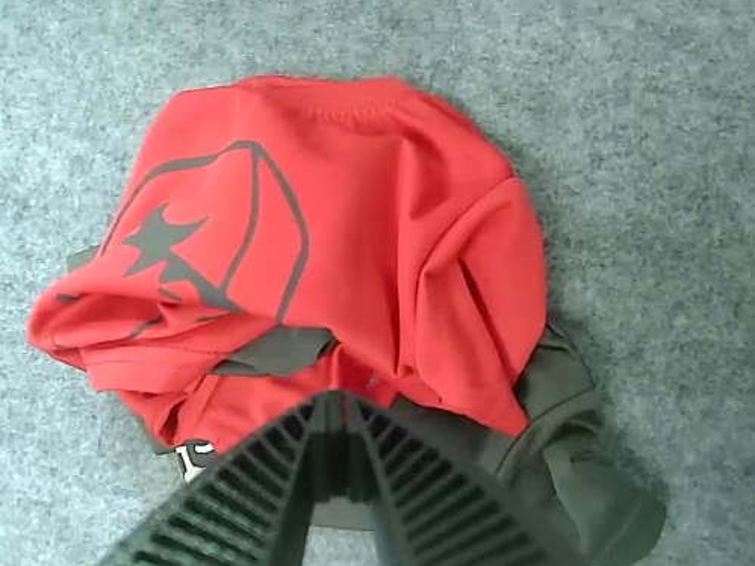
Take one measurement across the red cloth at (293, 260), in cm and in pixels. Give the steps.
Real size ≈ 17.2 cm
Endpoints: (68, 273), (542, 246)
Size in the image = √((542 - 68)² + (273 - 246)²) = 475 px
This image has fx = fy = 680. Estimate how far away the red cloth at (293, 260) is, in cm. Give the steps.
Depth = focal length · real size / size in the image = 680 · 17.2 / 475 = 24.6 cm
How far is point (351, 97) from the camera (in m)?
0.28
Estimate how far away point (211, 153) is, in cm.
26.8
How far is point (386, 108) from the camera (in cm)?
27.5
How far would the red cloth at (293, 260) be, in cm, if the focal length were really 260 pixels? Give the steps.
Depth = focal length · real size / size in the image = 260 · 17.2 / 475 = 9.4 cm
